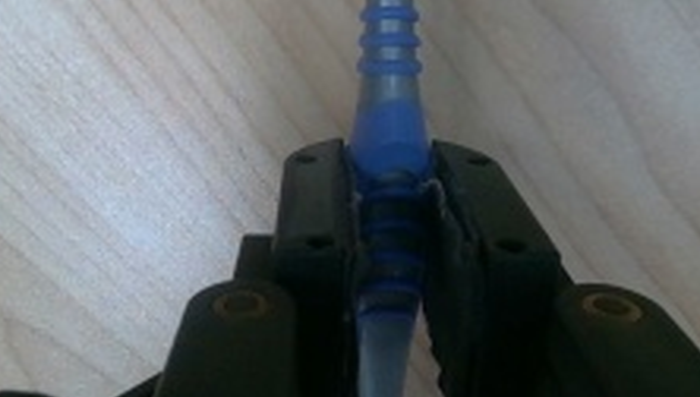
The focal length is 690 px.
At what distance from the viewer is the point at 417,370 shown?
0.126 metres

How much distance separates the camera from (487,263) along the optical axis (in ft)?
0.252

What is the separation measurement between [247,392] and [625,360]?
0.115 ft

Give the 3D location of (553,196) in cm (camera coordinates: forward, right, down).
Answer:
(12.8, 3.7, 0.0)

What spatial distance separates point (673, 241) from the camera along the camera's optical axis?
132mm

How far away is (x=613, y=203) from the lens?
12.9cm

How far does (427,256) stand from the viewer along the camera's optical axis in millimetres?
98

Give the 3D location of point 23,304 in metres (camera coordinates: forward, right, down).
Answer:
(0.127, -0.062, 0.020)

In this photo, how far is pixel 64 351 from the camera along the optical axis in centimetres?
13.0

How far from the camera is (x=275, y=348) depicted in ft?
0.219

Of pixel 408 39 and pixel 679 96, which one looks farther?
pixel 679 96

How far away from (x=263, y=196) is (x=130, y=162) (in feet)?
0.081

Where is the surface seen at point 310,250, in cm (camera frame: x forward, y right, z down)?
(7.7, -0.5, 0.6)

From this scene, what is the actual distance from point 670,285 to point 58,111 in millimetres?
118

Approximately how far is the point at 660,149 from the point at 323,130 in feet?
0.203

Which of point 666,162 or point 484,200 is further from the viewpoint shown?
point 666,162

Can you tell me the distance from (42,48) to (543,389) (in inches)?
3.81

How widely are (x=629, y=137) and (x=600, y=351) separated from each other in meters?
0.070

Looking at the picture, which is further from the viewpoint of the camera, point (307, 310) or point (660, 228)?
point (660, 228)

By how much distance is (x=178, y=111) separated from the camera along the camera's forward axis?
4.75 inches

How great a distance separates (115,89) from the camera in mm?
119
